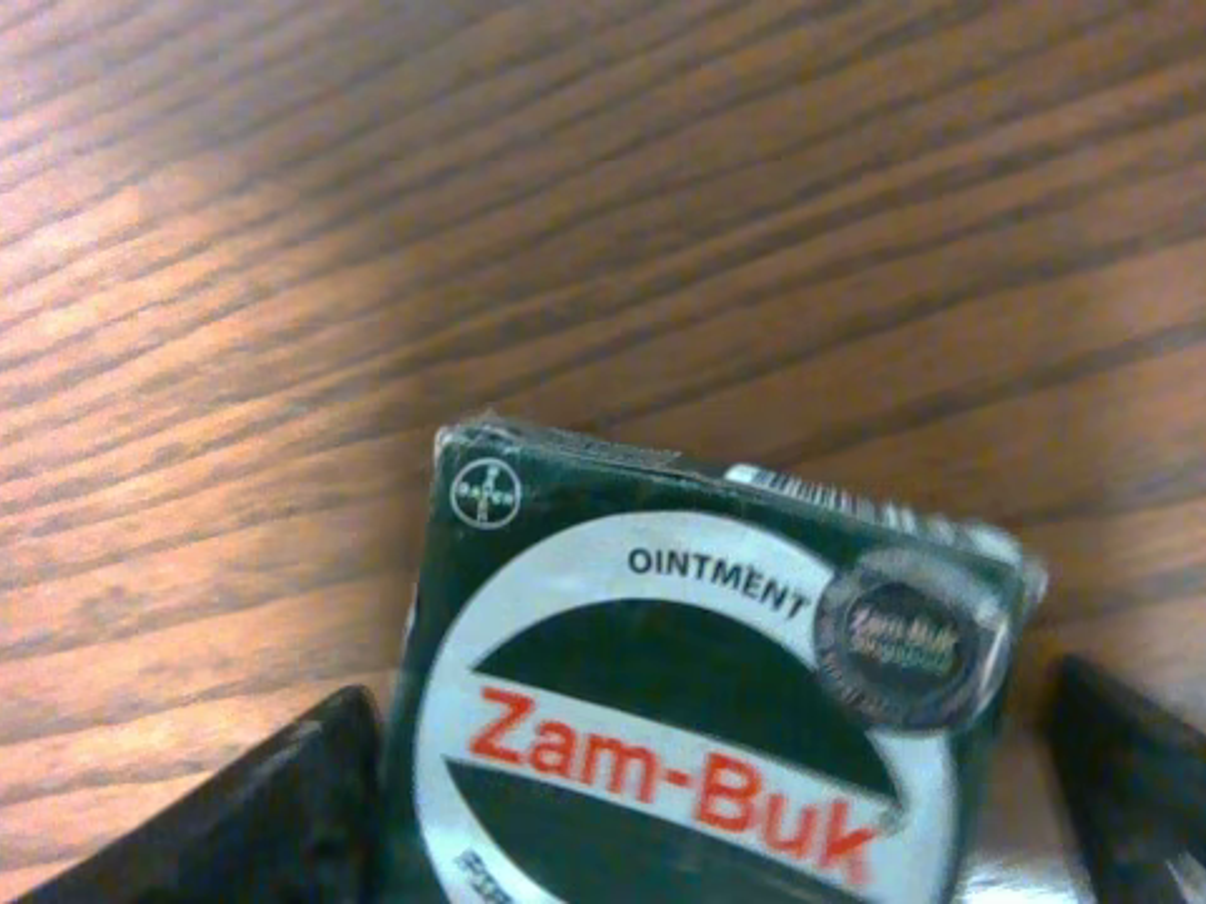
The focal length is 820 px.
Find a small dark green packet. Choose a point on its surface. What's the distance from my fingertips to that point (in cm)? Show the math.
Where the fingertips would meet: at (692, 747), depth ≈ 9.5 cm
Small dark green packet: at (709, 639), depth ≈ 8.0 cm
Forward = object depth - fingertip depth = 8.0 - 9.5 = -1.5 cm
Right of the fingertips ≈ 0.2 cm
Down from the fingertips ≈ -1.6 cm
Distance = sqrt(forward^2 + right^2 + down^2) = sqrt((-1.5)^2 + 0.2^2 + (-1.6)^2) = 2.2 cm
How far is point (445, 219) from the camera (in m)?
0.114
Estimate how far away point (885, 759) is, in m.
0.077
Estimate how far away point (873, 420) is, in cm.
10.4
